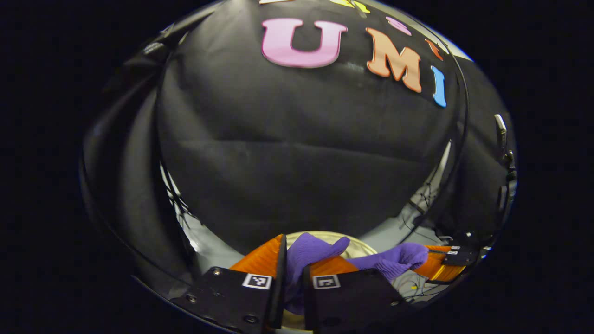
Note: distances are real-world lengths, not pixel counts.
Query: Between the point at (235, 137) and the point at (340, 98), what's the distance?
Result: My estimate is 375 millimeters.
Query: dist the point at (326, 147) to the point at (332, 61)?
Result: roughly 345 millimeters
Query: Where along the depth axis is the point at (340, 98), counting from the camera?
Result: Maybe 414 millimeters.
Query: What distance separates the point at (203, 169) from the camera?
Result: Approximately 475 millimeters.
Query: Distance of the point at (235, 137) from the lens?
Result: Maybe 451 millimeters.
